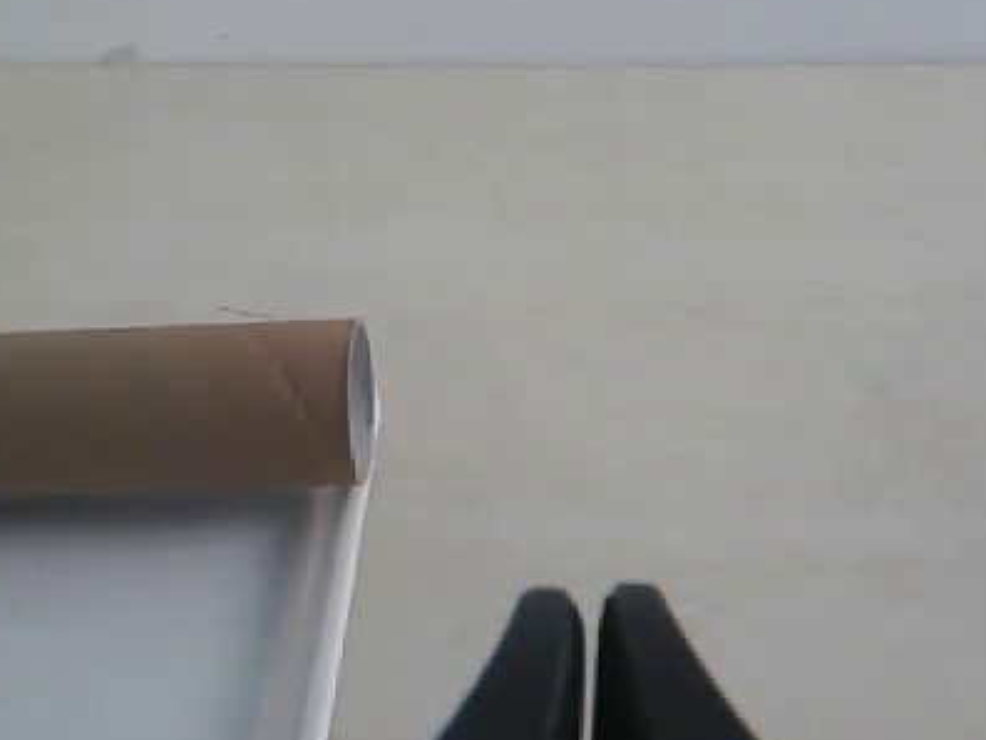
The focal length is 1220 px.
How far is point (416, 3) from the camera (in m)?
0.638
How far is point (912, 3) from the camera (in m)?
0.647
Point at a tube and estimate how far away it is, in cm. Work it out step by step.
Pixel: (88, 408)
Opposite edges: (86, 331), (92, 495)
Size in the image = √((92 − 86)² + (495 − 331)²) = 164 px
Actual size ≈ 4.7 cm
Depth = focal length × actual size / size in the image = 1220 × 4.7 / 164 = 35.0 cm
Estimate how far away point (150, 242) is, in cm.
51.3
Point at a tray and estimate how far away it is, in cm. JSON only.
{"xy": [63, 726], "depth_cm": 31.9}
